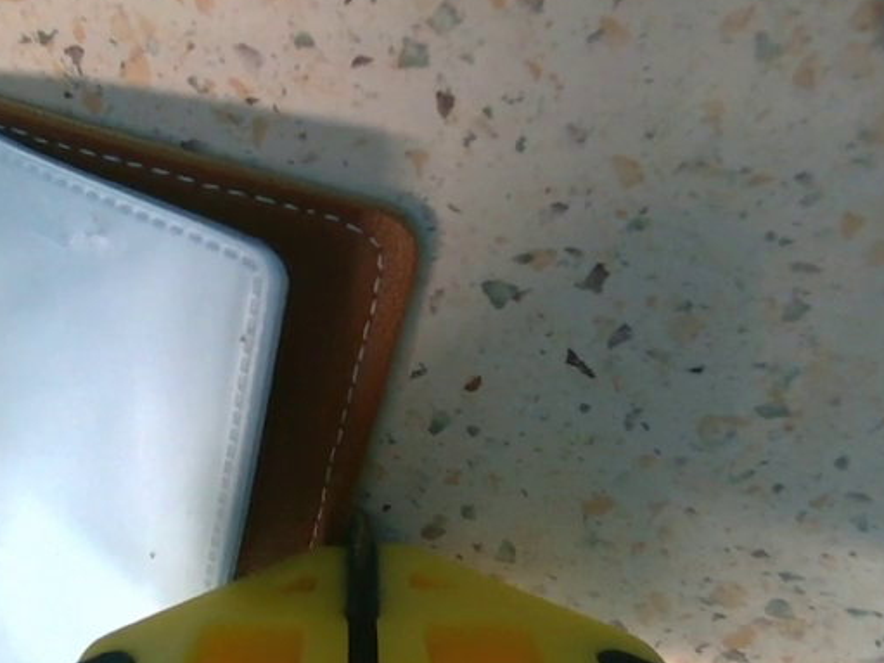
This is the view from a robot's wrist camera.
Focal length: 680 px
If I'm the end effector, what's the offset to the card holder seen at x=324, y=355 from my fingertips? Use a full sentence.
In gripper coordinates, the offset from the fingertips to the card holder seen at x=324, y=355 is 0.5cm to the left, 3.4cm up and 0.2cm forward.
